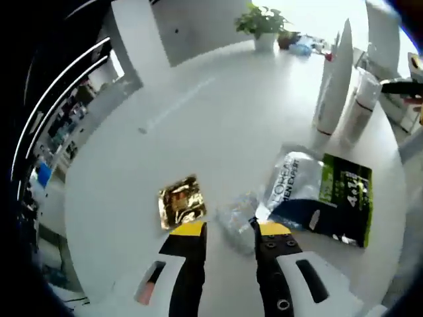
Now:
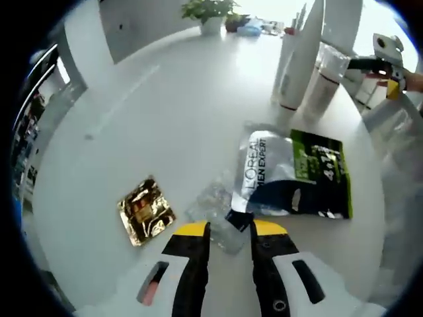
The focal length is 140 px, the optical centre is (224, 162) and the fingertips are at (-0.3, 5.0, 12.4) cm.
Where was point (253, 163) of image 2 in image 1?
[283, 180]
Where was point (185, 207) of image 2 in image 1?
[217, 205]
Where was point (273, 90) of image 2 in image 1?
[315, 113]
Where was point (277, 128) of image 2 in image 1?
[312, 151]
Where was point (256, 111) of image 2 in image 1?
[297, 132]
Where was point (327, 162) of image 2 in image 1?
[353, 188]
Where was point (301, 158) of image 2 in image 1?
[328, 181]
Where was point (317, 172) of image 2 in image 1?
[340, 196]
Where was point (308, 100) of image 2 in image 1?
[345, 126]
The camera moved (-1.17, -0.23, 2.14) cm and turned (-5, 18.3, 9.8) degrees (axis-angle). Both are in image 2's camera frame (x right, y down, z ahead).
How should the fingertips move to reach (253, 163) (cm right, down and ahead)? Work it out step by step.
In image 1: (283, 180)
Lens distortion: too large to triangulate
Estimated depth ≈ 14.9 cm
Right of the camera = (x − centre x) × depth / focal length = (253 − 224) × 14.9 / 140 = 3.1 cm
Down from the camera = (y − centre y) × depth / focal length = (163 − 162) × 14.9 / 140 = 0.1 cm
From the fingertips = (right, down, depth) − fingertips = (3.1, 0.1, 14.9) − (-0.3, 5.0, 12.4) = (3.4, -4.9, 2.5) cm
Is that point where the fingertips would close? no
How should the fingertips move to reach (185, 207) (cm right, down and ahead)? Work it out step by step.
In image 1: (217, 205)
Lens distortion: small
With the camera's turn undone = (217, 205) rotated by (5, -18.3, -9.8) degrees = (178, 199)
Parallax in y = 199 − 207 = -8 px, too small to triangulate
Estimated depth ≈ 13.0 cm
Right of the camera ≈ -3.9 cm
Down from the camera ≈ 4.4 cm
From the fingertips = (right, down, depth) − fingertips = (-3.9, 4.4, 13.0) − (-0.3, 5.0, 12.4) = (-3.6, -0.6, 0.6) cm
Is that point where the fingertips would close? maybe
